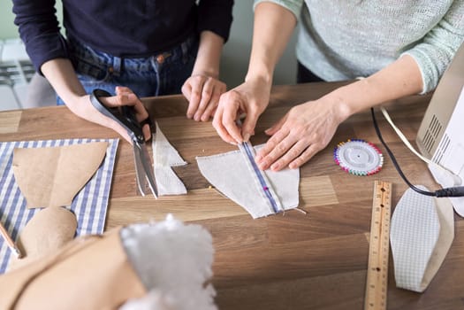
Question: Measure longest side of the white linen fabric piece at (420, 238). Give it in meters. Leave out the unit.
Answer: 0.169

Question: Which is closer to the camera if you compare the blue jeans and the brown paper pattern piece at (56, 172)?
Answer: brown paper pattern piece

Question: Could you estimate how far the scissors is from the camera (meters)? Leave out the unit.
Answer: 1.035

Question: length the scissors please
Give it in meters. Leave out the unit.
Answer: 0.221

